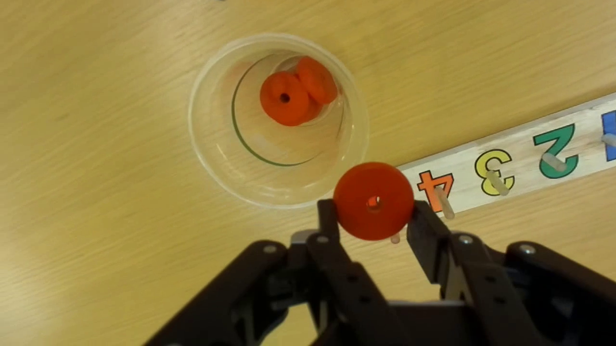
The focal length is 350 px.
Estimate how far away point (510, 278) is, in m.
0.11
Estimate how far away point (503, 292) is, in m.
0.09
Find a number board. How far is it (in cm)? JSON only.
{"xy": [563, 135], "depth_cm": 26.2}
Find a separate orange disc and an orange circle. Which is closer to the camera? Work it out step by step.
Separate orange disc: pixel (373, 191), depth ≈ 15.7 cm
Orange circle: pixel (285, 99), depth ≈ 25.5 cm
Depths: 15.7 < 25.5
Answer: separate orange disc
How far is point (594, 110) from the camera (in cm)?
25.2
